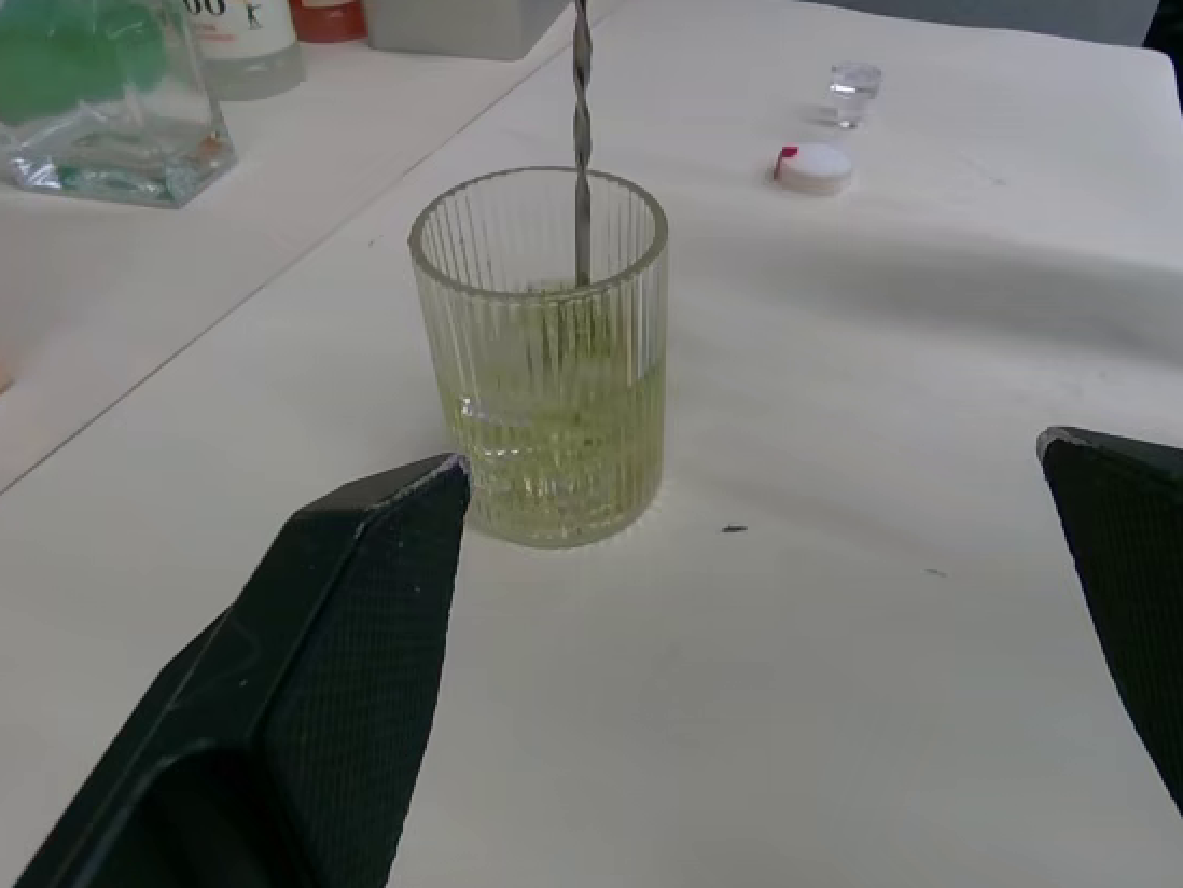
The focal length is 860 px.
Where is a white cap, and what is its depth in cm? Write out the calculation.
Location: (815, 167)
Opposite edges: (779, 159), (852, 178)
Size in pixels = √((852 - 779)² + (178 - 159)²) = 75 px
Physical size ≈ 3.8 cm
Distance = focal length · physical size / size in pixels = 860 · 3.8 / 75 = 43.6 cm
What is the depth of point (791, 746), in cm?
21.2
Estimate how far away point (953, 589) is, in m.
0.249
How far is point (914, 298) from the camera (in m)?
0.365
